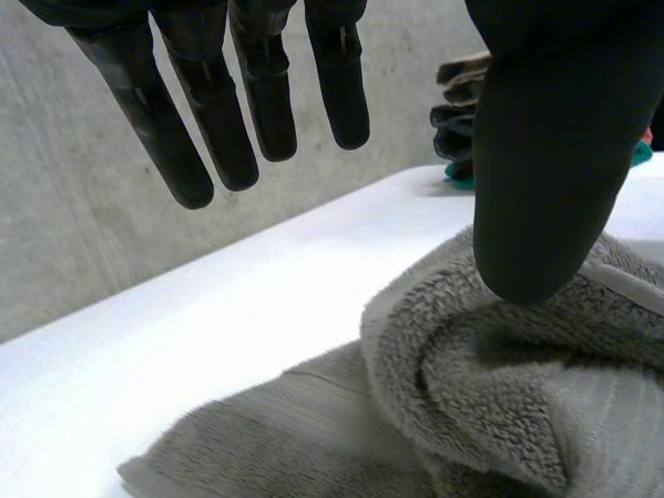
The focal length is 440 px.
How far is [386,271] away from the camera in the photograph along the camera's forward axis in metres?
0.452

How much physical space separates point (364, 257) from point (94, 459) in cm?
31.8

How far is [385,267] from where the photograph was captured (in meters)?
0.462

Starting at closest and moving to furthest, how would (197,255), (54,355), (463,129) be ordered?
(54,355), (463,129), (197,255)

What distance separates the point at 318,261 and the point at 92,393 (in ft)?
0.891

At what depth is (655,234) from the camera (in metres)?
0.387

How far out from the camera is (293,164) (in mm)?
786

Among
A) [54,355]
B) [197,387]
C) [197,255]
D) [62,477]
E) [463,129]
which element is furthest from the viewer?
[197,255]

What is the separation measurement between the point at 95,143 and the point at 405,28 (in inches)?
26.05

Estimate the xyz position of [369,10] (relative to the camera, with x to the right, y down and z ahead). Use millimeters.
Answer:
(74, -469, 851)

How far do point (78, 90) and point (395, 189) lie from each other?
0.514 metres

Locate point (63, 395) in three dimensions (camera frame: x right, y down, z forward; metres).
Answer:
(-0.233, 0.127, 0.377)

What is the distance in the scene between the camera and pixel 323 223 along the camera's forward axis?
0.698 m

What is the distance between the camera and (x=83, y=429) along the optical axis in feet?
1.051

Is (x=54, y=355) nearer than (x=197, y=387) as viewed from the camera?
No

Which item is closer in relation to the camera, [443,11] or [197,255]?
[197,255]

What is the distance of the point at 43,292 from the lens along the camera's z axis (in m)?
0.571

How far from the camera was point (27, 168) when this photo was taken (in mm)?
545

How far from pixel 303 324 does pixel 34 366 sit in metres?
0.297

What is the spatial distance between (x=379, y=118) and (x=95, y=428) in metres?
0.761

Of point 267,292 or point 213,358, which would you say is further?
point 267,292

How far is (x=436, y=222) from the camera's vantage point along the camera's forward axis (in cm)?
55.8

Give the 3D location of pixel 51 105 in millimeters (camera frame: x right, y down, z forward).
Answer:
(-356, -182, 553)
